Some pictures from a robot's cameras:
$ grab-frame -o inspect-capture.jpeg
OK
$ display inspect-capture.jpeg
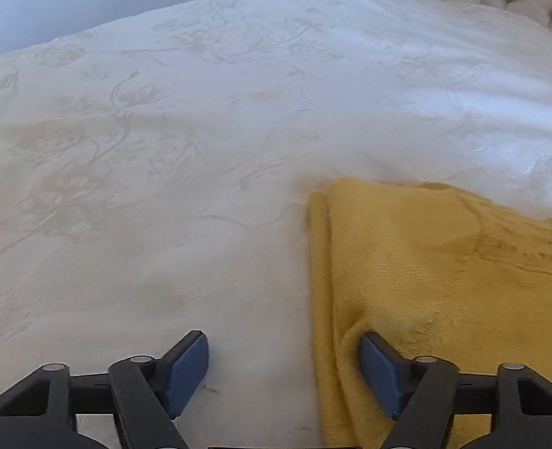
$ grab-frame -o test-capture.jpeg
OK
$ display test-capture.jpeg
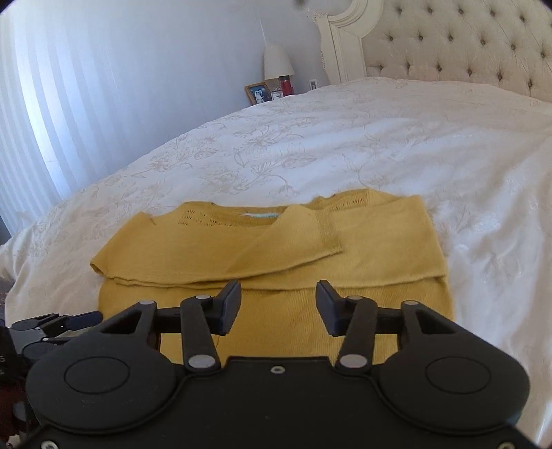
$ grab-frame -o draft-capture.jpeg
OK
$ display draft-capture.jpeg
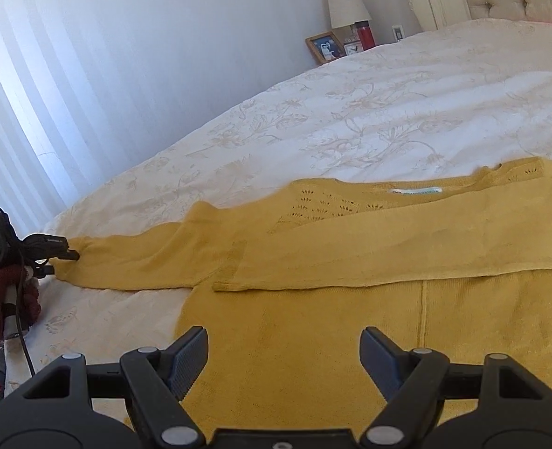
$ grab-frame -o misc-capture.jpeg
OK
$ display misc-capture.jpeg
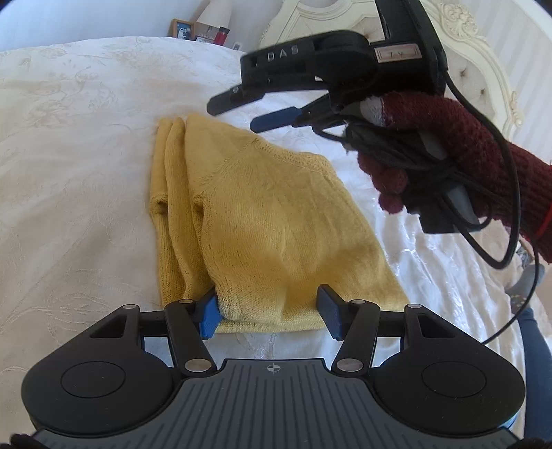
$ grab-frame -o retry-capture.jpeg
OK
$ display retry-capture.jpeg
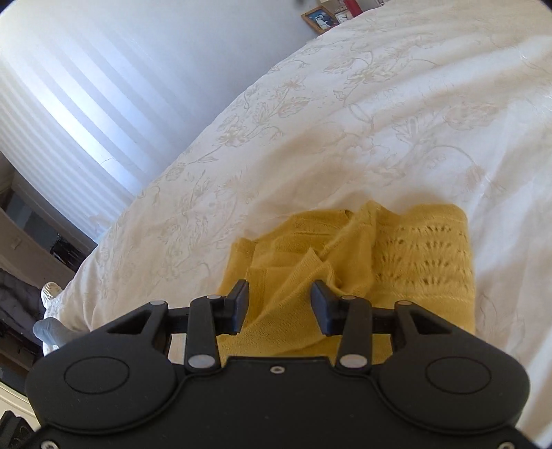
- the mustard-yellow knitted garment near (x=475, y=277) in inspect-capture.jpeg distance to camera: 161 mm
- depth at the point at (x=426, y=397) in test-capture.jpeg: 39 mm
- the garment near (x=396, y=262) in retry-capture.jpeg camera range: 148 mm
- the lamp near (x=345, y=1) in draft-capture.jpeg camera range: 1404 mm
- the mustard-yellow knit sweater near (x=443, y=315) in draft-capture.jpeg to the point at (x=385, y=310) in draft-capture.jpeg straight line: 42 mm
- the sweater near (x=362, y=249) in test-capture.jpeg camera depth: 256 mm
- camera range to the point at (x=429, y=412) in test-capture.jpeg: 35 mm
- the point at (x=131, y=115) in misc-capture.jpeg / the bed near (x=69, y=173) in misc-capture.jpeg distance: 128 mm
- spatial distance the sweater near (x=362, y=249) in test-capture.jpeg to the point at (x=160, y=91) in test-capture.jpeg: 1490 mm
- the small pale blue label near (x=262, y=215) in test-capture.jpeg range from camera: 355 mm
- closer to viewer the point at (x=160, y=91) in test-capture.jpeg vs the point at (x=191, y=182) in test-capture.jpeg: the point at (x=191, y=182) in test-capture.jpeg
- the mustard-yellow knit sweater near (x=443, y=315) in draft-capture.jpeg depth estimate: 206 mm
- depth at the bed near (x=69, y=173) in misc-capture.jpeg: 149 mm
